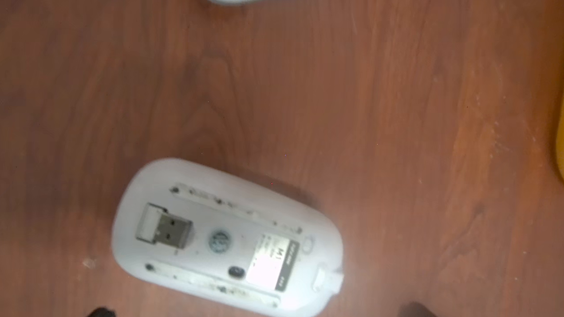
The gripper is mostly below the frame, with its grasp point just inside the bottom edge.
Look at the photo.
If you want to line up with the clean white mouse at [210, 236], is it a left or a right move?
left
